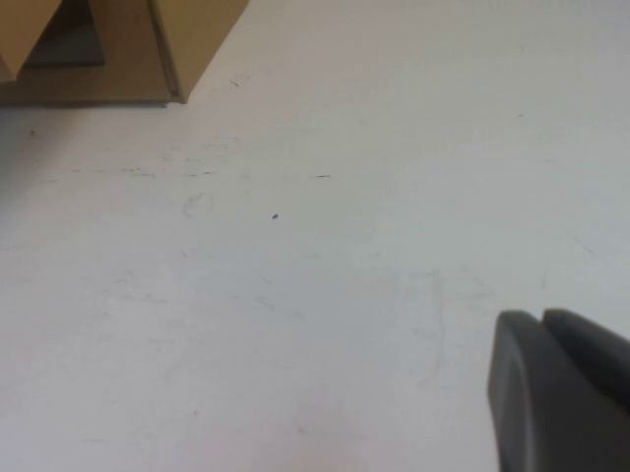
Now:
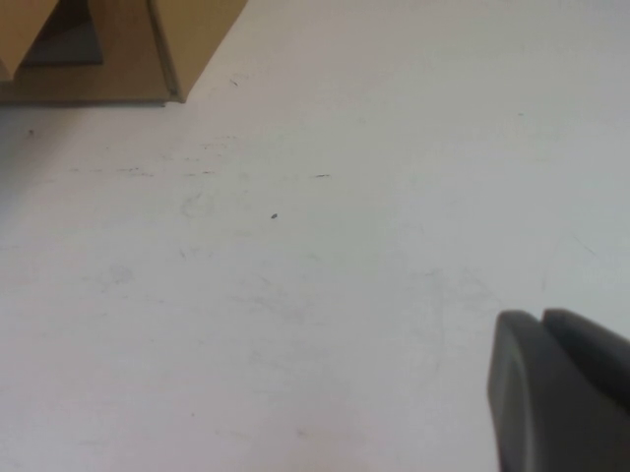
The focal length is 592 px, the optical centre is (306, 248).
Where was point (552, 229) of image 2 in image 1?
[552, 229]
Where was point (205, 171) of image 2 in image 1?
[206, 171]
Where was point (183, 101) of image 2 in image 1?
[184, 102]
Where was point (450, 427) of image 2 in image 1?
[449, 426]
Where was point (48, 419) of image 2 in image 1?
[50, 418]
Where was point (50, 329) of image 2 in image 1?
[52, 329]
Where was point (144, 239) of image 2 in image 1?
[145, 239]
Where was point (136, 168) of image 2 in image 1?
[137, 169]
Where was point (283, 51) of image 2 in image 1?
[284, 52]
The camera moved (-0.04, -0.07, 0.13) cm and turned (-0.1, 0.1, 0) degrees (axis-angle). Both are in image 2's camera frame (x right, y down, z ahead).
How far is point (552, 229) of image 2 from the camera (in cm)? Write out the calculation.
In image 1: (552, 229)
Lens distortion: small
Corrected for the turn = (552, 229) rotated by (0.1, -0.1, 0) degrees = (551, 228)
Disparity in x = 551 - 552 = -1 px, too small to triangulate
Depth by eye ≈ 32.9 cm
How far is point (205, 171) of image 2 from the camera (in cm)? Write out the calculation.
In image 1: (206, 171)
Lens distortion: small
Corrected for the turn = (206, 171) rotated by (0.1, -0.1, 0) degrees = (205, 170)
Disparity in y = 170 - 171 = -1 px, too small to triangulate
Depth by eye ≈ 40.9 cm
